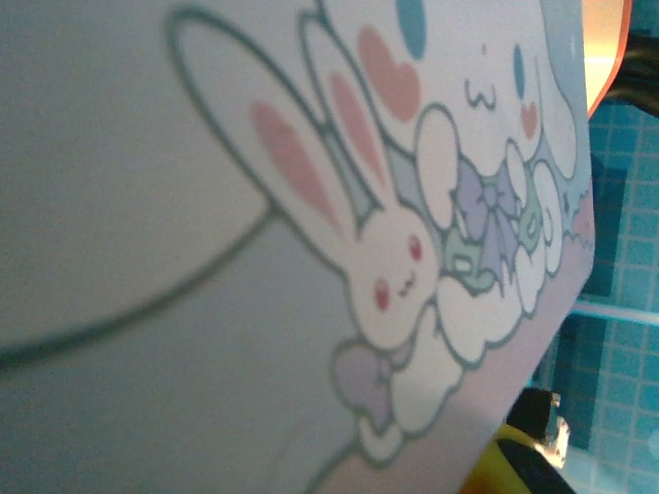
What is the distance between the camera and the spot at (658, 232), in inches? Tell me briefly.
From the lens, the spot at (658, 232) is about 20.3 inches away.

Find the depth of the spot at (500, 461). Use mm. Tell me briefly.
From the viewpoint of this photo, the spot at (500, 461) is 57 millimeters away.

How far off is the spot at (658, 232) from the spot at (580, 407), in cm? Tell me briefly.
The real-world distance between the spot at (580, 407) and the spot at (658, 232) is approximately 25.1 centimeters.

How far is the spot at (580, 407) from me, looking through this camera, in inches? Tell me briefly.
Seen from the camera, the spot at (580, 407) lies at a depth of 20.7 inches.

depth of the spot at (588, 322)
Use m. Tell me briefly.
Relative to the camera, the spot at (588, 322) sits at a depth of 0.532 meters.

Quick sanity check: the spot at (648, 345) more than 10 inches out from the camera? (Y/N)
Y

